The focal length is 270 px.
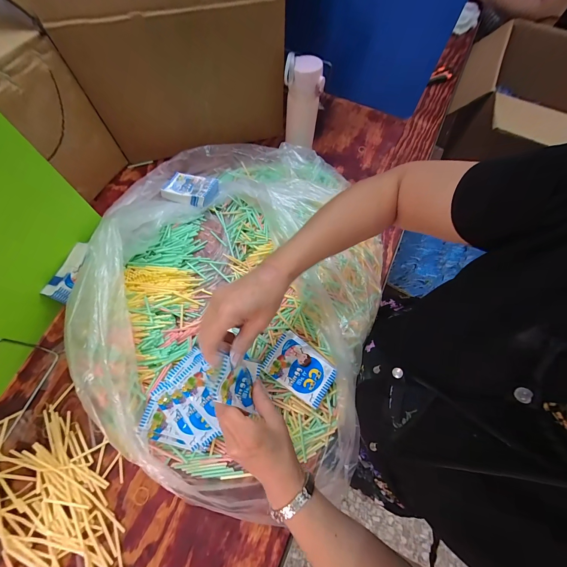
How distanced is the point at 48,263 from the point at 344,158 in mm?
665

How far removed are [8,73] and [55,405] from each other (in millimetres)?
513

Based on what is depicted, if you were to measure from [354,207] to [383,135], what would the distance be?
0.506 meters

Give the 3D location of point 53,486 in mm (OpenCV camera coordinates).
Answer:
(-330, 292, 384)

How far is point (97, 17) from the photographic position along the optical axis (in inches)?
16.83

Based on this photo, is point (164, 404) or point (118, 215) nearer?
point (164, 404)

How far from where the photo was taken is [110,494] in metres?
0.394

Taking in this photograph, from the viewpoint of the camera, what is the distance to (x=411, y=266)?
2.757 feet

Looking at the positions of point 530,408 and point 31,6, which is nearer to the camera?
point 530,408

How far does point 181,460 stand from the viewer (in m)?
0.407

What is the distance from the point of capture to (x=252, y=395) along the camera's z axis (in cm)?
34.2

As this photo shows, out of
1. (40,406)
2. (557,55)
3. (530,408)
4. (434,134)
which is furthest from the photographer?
(557,55)

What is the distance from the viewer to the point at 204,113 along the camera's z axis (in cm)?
64.6

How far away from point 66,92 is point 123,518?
697 mm

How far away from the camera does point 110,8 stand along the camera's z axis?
1.395 ft

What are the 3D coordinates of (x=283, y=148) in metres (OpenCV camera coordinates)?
(0.000, -0.294, 0.582)

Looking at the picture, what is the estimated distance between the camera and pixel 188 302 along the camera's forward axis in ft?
1.652

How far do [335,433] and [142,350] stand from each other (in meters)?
0.336

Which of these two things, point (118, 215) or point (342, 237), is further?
point (118, 215)

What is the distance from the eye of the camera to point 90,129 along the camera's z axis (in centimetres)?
53.5

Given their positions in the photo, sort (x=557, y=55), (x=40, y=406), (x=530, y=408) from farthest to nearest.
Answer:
(x=557, y=55), (x=40, y=406), (x=530, y=408)

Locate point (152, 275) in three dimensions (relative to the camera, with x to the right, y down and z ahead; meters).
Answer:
(-0.243, -0.014, 0.497)

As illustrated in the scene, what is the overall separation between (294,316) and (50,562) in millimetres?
472
